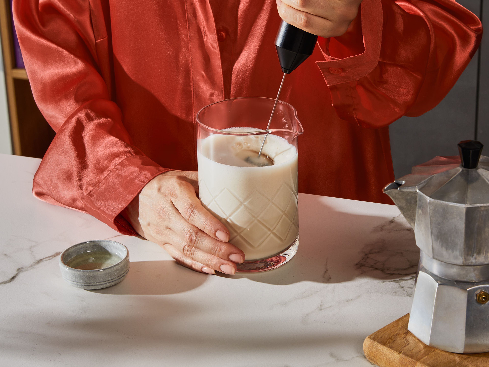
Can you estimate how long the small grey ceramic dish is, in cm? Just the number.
6.5
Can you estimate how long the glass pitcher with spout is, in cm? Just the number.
16.2
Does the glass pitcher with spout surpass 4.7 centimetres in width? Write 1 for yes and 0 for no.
1
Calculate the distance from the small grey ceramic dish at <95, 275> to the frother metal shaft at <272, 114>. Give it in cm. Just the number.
22.5
